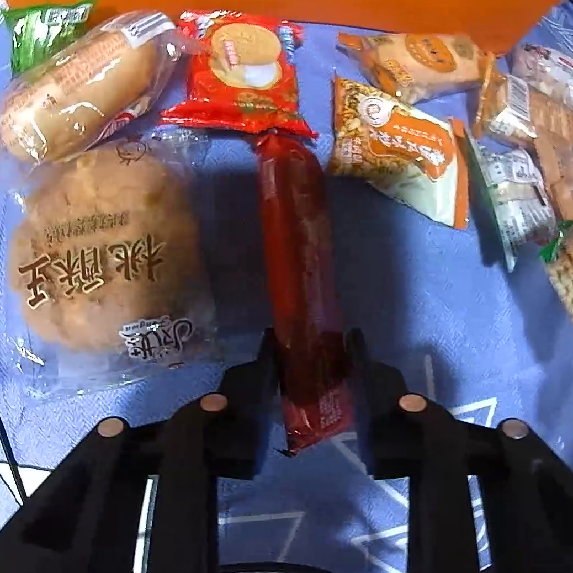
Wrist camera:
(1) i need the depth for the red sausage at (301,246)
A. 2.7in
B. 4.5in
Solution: B
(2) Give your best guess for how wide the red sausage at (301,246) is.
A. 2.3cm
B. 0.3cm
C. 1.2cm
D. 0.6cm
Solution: A
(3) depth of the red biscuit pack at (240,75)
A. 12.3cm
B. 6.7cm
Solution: A
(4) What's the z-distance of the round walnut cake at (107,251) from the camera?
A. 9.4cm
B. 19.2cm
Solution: A
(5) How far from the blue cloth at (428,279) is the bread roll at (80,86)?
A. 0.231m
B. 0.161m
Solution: B
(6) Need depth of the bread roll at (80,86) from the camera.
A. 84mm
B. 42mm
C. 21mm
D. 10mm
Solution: A
